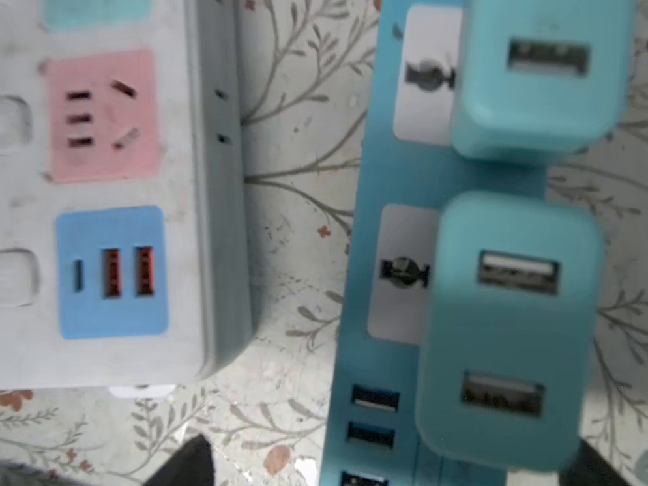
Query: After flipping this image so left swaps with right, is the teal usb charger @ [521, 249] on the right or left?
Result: left
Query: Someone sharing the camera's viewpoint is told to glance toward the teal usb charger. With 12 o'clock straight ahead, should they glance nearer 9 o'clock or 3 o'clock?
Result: 3 o'clock
